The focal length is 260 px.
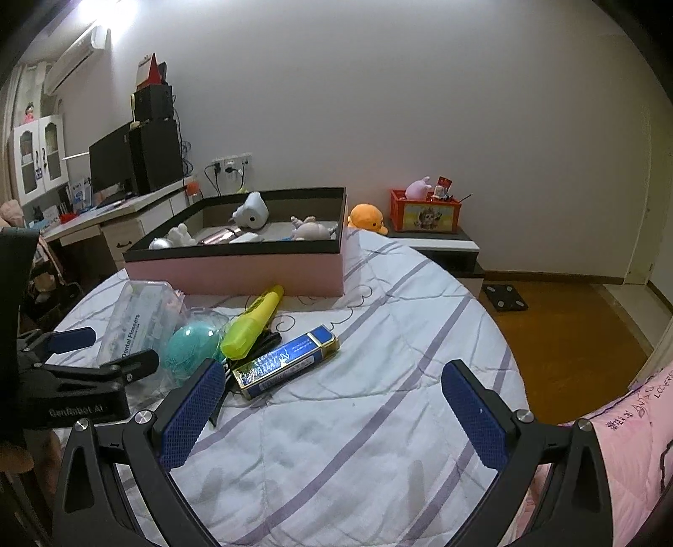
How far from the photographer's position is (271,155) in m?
1.198

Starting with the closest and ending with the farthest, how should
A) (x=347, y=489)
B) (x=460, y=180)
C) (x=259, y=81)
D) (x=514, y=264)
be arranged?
(x=347, y=489), (x=259, y=81), (x=460, y=180), (x=514, y=264)

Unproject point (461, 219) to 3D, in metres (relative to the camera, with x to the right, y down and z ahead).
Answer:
(0.744, -0.395, 1.322)

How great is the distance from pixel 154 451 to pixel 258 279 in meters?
0.209

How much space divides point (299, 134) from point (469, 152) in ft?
2.951

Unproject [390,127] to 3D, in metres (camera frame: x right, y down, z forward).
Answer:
(0.291, -0.800, 1.089)

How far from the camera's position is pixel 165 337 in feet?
0.555

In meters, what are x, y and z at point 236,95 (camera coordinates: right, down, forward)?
(-0.494, -1.001, 1.001)

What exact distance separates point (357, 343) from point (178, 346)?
5.32 inches

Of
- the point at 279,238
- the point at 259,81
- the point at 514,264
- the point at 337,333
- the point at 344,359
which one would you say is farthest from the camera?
the point at 514,264

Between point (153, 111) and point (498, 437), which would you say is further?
point (153, 111)

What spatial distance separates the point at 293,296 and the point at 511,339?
1.272 meters

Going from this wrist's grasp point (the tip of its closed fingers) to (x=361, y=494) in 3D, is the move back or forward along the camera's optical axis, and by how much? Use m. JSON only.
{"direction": "back", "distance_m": 0.028}

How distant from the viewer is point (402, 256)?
308 millimetres

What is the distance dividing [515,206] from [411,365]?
5.257ft

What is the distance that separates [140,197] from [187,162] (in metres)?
0.404

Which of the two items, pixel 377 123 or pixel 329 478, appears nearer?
pixel 329 478

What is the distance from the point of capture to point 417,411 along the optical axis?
0.465ft

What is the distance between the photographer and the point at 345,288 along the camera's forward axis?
0.259 m

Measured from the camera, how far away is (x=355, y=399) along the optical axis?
154 millimetres

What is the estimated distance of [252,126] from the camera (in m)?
1.105

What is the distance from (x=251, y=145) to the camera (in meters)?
1.168

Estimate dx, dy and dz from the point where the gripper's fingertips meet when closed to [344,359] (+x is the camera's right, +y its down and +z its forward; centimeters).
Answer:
(0.8, 1.5, 5.4)

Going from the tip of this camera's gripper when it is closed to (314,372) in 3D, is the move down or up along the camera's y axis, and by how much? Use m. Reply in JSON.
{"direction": "down", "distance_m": 0.022}

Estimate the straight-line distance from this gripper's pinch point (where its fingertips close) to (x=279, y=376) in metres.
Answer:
0.057

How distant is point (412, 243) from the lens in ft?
3.482
